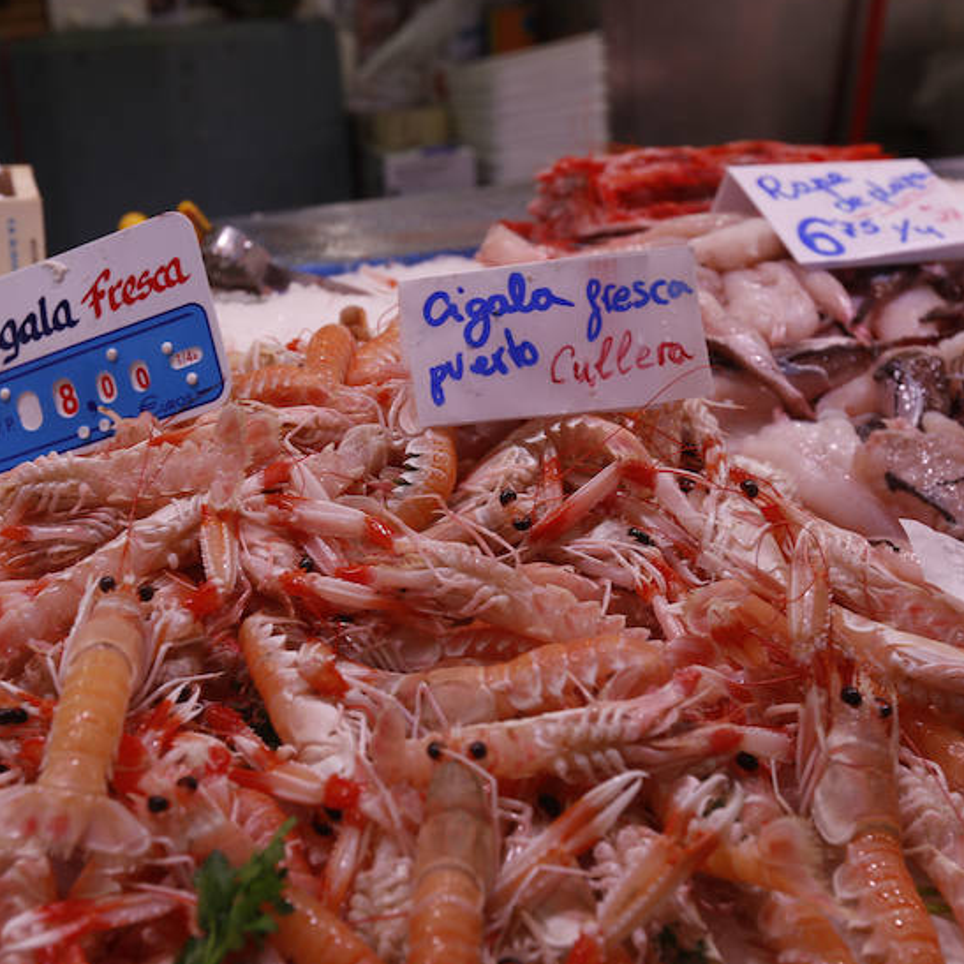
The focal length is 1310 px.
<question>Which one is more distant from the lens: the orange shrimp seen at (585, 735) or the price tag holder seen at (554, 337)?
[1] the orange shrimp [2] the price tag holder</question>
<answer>2</answer>
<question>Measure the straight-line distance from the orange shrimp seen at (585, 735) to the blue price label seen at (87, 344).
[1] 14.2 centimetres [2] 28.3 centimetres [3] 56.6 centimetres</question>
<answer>2</answer>
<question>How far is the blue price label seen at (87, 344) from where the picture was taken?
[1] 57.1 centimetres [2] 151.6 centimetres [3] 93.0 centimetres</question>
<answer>1</answer>
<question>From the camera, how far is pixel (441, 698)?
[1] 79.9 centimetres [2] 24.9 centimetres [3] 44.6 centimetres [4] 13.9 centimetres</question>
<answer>3</answer>
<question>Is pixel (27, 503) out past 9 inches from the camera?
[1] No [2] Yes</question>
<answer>2</answer>
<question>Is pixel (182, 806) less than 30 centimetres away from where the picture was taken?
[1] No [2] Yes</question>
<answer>1</answer>
